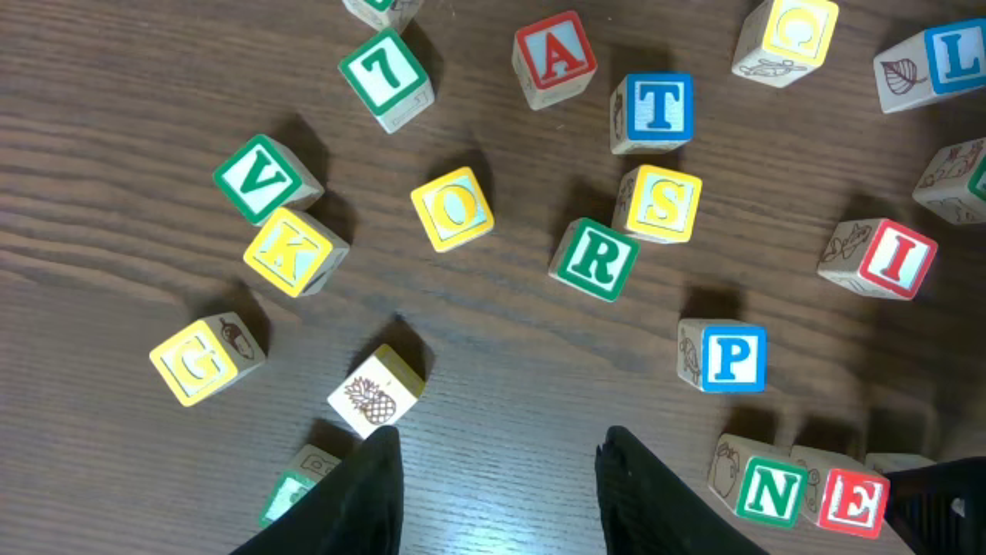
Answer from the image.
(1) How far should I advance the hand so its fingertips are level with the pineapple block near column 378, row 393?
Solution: ~11 cm
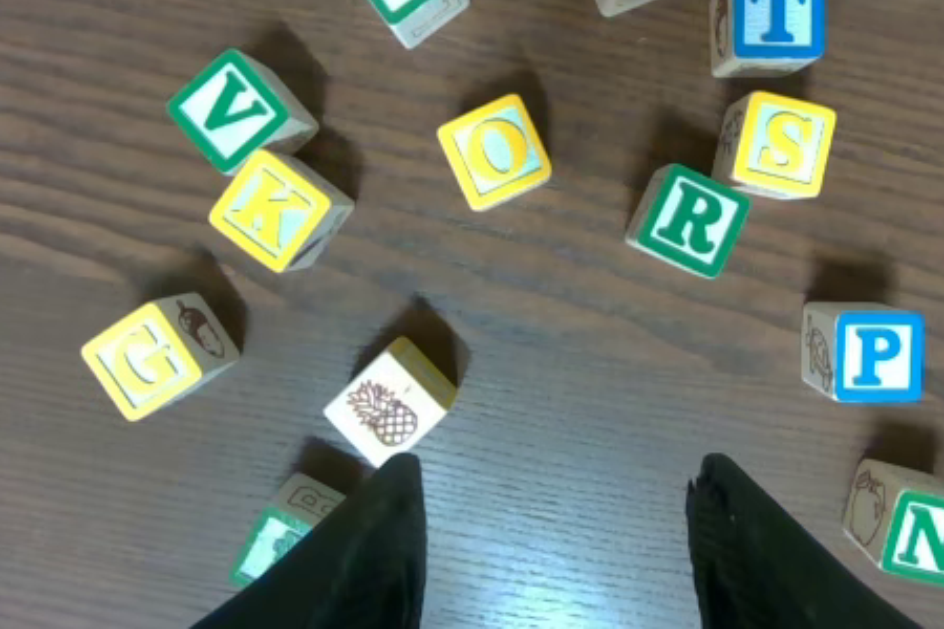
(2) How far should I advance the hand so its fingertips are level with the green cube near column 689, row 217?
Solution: ~14 cm
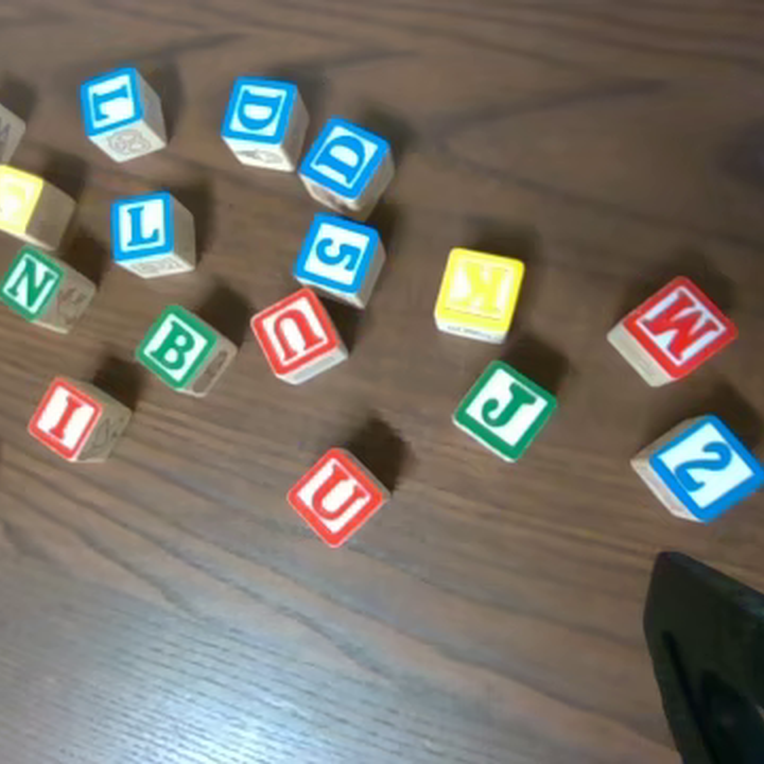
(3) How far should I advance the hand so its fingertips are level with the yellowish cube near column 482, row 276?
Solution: ~20 cm
